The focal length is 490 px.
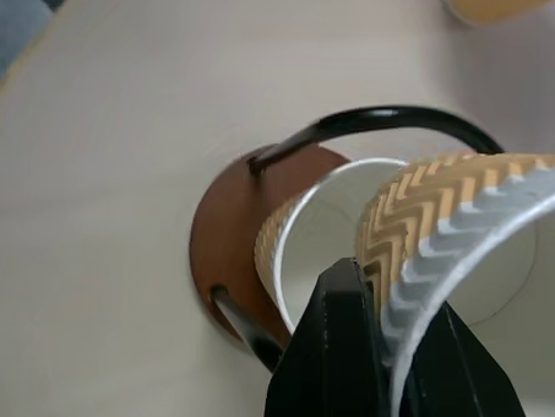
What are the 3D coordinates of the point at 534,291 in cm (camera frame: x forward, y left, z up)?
(11.9, -6.6, -2.1)

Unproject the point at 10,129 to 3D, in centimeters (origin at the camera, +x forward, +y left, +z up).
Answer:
(22.2, 11.7, 3.5)

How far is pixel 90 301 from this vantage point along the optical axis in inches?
8.89

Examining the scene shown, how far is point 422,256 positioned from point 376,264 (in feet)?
0.037

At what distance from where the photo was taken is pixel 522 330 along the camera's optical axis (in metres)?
0.122

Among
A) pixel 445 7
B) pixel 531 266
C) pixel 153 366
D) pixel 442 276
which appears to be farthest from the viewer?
pixel 445 7

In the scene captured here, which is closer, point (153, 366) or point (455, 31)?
point (153, 366)

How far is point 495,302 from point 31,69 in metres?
0.214

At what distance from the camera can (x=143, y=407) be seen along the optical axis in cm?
22.8

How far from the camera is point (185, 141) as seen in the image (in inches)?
9.46

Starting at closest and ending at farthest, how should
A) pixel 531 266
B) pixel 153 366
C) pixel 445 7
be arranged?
1. pixel 531 266
2. pixel 153 366
3. pixel 445 7

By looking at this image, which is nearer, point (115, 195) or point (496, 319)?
point (496, 319)

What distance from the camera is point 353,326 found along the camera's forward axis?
2.53 inches

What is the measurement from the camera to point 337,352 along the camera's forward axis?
61 millimetres

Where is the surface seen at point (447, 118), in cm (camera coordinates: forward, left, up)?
(13.6, -4.9, 2.6)

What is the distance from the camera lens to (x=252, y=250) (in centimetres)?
24.0

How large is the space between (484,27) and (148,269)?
9.54 inches

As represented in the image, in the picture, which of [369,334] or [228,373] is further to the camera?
[228,373]

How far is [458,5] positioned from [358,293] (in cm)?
24.6

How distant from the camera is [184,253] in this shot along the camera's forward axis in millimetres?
237

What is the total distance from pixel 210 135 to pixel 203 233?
4.9 centimetres

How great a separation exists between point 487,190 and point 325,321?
29mm

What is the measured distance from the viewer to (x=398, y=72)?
0.902 feet
